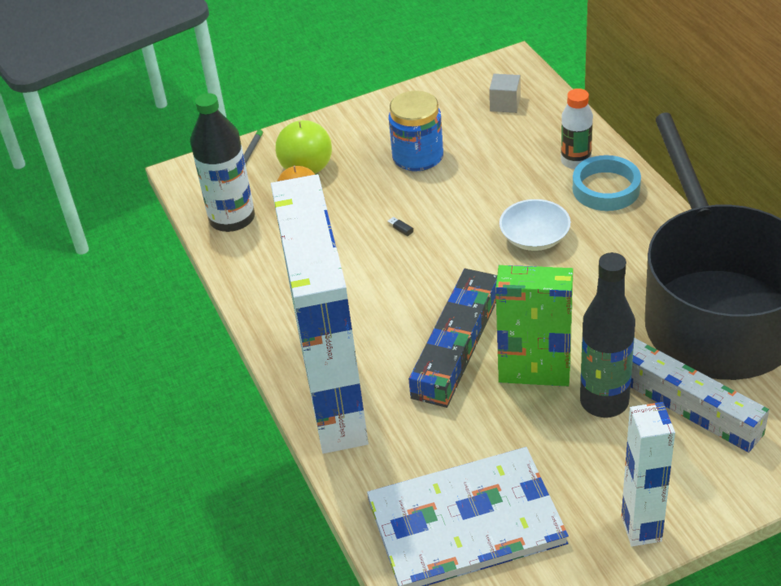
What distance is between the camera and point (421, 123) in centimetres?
185.9

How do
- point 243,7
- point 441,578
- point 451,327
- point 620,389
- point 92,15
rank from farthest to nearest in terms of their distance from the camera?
point 243,7 → point 92,15 → point 451,327 → point 620,389 → point 441,578

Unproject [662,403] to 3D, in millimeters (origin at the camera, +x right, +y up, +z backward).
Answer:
(279, -113, -1322)

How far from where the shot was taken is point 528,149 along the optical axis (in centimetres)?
194.0

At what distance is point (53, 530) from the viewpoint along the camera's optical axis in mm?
2302

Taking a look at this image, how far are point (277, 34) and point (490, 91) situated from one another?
1.526m

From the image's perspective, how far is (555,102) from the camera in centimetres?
201.7

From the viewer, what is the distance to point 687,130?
79.12 inches

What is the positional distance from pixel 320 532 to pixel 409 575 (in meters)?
0.869

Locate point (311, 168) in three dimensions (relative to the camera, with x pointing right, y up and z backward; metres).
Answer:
(-0.117, 0.184, -1.897)

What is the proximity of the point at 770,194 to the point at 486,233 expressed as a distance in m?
0.420

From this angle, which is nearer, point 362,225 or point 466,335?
point 466,335

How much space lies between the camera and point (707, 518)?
4.740 feet

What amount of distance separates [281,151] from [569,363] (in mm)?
579

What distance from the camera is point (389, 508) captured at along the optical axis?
1.469 meters

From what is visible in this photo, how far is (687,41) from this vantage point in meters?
1.919

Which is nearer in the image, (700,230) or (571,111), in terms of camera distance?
(700,230)
